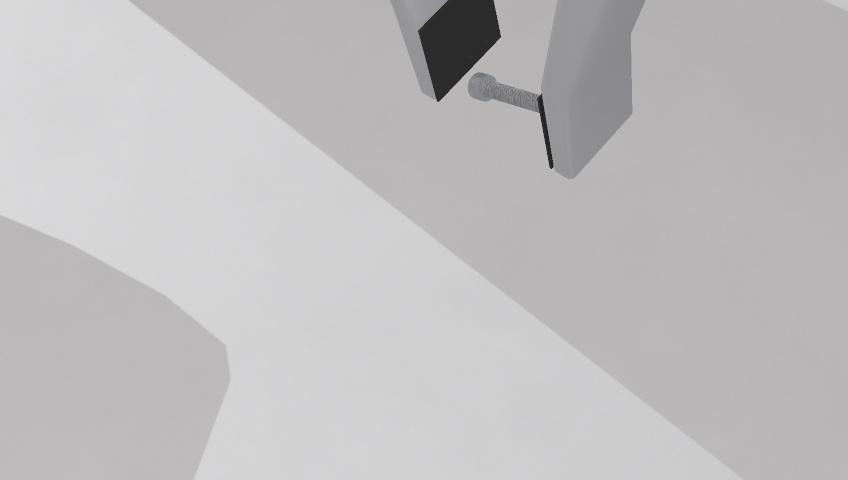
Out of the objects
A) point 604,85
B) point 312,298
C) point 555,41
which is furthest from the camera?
point 312,298

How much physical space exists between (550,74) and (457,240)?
0.14m

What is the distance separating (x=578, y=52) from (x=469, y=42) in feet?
0.21

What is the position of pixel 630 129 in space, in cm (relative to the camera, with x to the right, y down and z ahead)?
(6.0, -3.2, 46.7)

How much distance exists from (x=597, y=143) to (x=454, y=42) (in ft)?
0.13

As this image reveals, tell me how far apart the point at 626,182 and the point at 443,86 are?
11.1 cm

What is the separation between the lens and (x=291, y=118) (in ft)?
1.56

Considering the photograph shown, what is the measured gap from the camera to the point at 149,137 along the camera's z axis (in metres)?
0.47

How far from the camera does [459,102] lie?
18.71 inches

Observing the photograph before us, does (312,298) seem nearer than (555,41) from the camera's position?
No

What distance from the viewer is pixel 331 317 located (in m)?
0.43

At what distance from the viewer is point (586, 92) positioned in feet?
1.06

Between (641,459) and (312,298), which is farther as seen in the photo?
(312,298)

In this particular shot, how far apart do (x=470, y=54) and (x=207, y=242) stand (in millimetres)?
121

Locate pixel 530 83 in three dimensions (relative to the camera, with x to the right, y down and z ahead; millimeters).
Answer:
(32, -47, 478)

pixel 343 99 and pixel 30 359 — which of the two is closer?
pixel 30 359

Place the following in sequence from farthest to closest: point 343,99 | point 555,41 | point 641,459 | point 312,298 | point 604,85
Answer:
point 343,99
point 312,298
point 641,459
point 604,85
point 555,41

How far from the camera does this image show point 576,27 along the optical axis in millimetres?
291

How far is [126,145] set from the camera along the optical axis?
1.546ft

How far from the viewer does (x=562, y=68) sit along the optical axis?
308 millimetres

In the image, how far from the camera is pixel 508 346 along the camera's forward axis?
1.397 feet

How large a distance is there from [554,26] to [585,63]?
1.2 centimetres

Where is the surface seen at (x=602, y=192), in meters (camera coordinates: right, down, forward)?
(0.051, -0.014, 0.454)
